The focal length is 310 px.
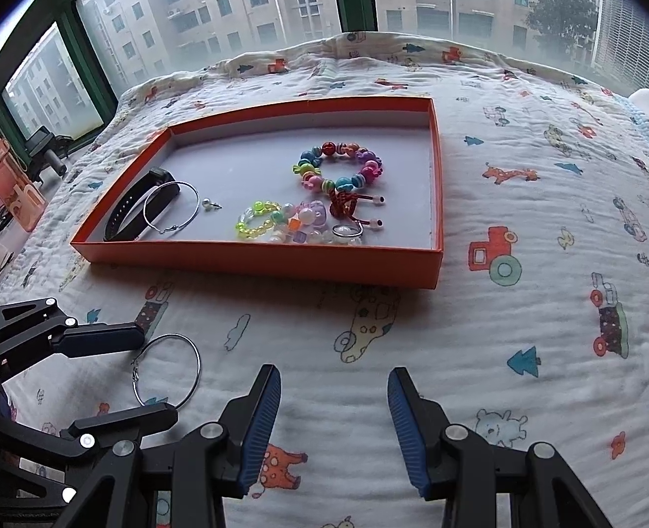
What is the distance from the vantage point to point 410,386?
100 millimetres

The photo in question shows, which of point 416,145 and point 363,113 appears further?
point 363,113

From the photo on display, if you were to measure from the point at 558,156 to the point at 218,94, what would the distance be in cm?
46.4

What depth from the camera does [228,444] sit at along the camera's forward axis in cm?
7.1

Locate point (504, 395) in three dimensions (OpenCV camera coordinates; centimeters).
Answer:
(8.2, 5.8, 11.1)

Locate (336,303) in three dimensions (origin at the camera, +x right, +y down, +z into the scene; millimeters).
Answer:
(6, 21, 158)

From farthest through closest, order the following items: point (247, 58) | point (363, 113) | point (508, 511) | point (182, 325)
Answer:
point (247, 58)
point (363, 113)
point (182, 325)
point (508, 511)

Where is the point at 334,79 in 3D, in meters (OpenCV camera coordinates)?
(0.012, -0.246, 0.351)

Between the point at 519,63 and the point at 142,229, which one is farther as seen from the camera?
the point at 519,63

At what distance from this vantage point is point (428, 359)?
0.130 meters

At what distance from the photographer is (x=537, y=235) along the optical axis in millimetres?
162

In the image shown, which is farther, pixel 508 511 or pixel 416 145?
pixel 416 145

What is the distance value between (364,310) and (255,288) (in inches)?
2.54

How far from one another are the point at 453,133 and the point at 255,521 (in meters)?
0.315

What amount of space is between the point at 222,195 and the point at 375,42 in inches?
13.61

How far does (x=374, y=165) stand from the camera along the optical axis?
0.209 meters

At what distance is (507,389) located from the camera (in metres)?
0.112

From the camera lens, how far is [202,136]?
0.315 metres

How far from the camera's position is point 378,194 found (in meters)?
0.200

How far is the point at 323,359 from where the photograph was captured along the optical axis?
140mm

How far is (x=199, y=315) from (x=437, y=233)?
139 millimetres

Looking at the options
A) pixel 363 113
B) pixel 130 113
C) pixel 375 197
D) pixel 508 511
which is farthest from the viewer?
pixel 130 113

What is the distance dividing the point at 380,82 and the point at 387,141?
0.156m
